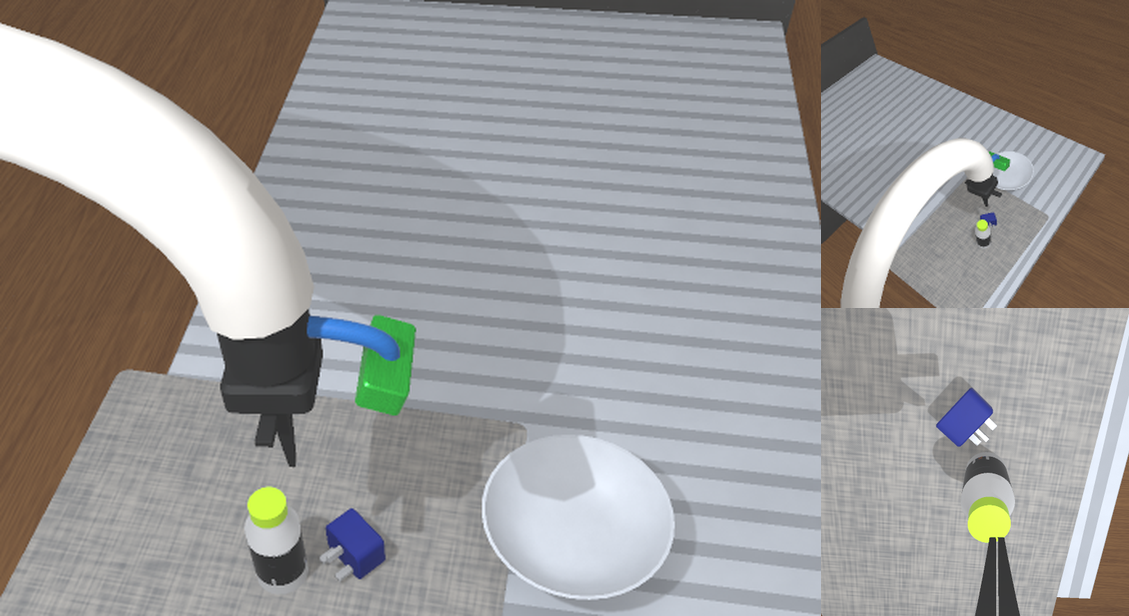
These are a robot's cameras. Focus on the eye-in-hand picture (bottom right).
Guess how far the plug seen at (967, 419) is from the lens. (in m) 0.220 m or so.
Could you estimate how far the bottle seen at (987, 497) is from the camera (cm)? Around 18.1 cm.
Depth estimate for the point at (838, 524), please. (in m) Depth: 0.299 m.
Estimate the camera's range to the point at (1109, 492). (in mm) Roughly 281 mm.
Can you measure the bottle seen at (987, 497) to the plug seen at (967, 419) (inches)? Estimated: 3.0 in.
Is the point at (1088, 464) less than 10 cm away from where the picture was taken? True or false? false
